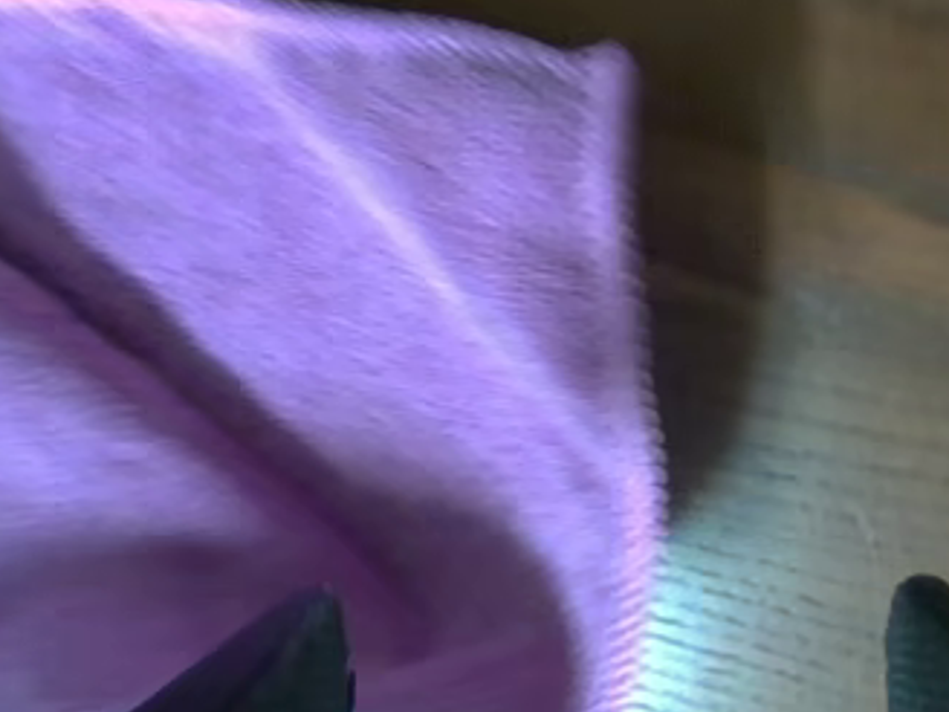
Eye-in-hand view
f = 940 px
In this image, the soft lilac cloth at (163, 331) sits on the gripper's left.
Projected onto the approach axis, the distance from the fingertips to the soft lilac cloth comes to 8.3 centimetres.
